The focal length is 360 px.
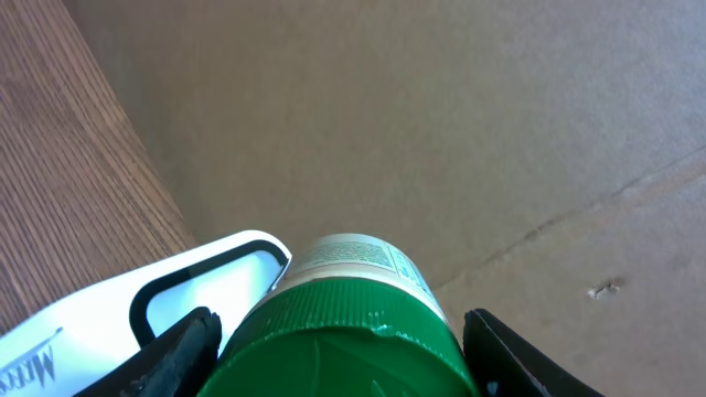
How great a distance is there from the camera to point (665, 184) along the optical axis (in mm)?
188

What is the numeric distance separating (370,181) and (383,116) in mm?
44

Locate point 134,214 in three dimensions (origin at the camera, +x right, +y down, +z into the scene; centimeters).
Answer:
(-14.9, 1.2, 24.5)

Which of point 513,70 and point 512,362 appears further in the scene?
point 513,70

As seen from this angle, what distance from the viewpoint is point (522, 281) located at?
21.5 cm

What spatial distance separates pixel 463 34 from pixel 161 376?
0.753 feet

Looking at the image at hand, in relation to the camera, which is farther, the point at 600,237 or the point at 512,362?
the point at 600,237

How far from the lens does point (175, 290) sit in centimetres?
15.3

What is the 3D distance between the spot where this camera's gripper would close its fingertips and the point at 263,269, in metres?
0.102

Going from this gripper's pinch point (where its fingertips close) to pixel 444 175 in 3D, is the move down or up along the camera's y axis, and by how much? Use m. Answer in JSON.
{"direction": "up", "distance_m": 0.048}

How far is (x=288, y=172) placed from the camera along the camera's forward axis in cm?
26.6

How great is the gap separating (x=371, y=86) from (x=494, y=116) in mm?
82

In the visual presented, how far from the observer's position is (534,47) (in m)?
0.206

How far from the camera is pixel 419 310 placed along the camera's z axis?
3.05 inches

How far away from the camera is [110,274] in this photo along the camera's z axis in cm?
20.7

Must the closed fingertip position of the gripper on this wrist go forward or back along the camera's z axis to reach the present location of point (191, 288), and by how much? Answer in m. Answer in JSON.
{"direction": "forward", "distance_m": 0.063}

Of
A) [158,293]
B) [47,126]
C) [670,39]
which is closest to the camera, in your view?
[158,293]

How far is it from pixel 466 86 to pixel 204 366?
20.5cm

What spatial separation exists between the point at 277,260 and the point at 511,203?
141mm

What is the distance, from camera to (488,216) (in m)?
0.220

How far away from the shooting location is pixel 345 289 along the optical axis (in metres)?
0.077

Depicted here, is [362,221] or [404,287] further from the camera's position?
[362,221]

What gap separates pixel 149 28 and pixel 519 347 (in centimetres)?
36.1

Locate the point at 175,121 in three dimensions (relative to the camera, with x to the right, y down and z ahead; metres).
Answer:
(-0.147, -0.063, 0.300)

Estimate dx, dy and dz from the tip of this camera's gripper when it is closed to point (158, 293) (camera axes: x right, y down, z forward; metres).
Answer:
(-0.079, 0.005, 0.053)

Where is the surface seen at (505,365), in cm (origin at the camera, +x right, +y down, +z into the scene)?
(3.2, 3.4, 7.3)

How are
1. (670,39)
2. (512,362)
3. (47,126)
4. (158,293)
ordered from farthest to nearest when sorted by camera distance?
(47,126)
(670,39)
(158,293)
(512,362)
